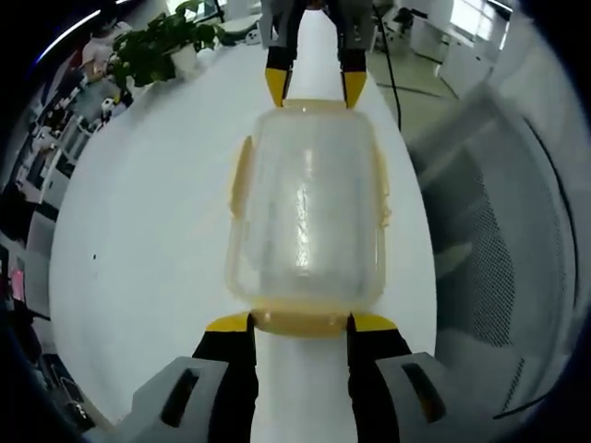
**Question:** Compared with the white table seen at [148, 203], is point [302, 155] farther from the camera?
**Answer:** No

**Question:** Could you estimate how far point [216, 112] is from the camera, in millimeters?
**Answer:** 314 mm

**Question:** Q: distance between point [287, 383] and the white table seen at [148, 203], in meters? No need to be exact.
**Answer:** 0.33 m

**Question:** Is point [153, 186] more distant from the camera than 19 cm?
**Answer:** Yes

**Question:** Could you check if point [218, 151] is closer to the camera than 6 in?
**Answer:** No

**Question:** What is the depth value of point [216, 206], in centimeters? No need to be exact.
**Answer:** 24 cm

